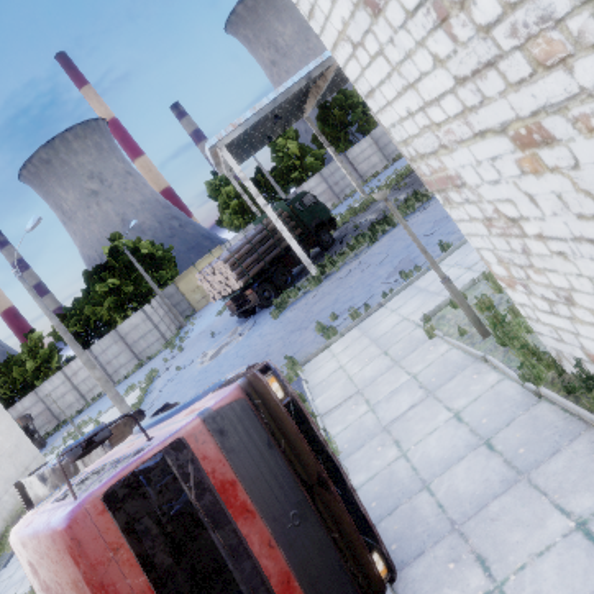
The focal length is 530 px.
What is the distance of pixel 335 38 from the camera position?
638cm

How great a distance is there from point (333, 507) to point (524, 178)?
13.4 ft

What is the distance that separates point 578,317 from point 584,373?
0.98m

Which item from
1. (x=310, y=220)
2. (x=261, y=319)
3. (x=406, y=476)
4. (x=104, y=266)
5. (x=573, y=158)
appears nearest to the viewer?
(x=573, y=158)

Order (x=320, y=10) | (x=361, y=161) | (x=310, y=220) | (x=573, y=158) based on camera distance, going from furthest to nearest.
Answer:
(x=361, y=161) > (x=310, y=220) > (x=320, y=10) > (x=573, y=158)

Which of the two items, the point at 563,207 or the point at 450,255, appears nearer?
the point at 563,207

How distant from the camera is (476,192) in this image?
20.0 feet

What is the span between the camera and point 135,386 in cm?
3345

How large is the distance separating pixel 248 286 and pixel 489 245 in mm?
21064

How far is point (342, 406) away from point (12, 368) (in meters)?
42.0

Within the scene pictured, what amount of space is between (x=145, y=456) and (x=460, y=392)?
568cm

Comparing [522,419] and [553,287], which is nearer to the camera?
[553,287]

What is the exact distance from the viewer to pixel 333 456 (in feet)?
21.0

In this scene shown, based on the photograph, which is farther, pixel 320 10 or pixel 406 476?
pixel 406 476

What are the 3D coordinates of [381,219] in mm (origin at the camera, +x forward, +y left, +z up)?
(28029, -4373, 4280)

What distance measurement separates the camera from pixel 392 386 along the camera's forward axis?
1081 centimetres

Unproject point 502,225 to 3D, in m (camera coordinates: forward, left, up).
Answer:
(6.13, -2.31, 0.85)

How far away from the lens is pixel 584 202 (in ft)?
14.7

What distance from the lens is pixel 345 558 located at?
20.7ft

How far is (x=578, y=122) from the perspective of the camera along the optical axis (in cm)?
383

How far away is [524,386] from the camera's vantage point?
26.3 feet

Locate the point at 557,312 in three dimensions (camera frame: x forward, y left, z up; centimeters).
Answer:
(658, -306, -14)

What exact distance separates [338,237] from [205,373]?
13.2 meters
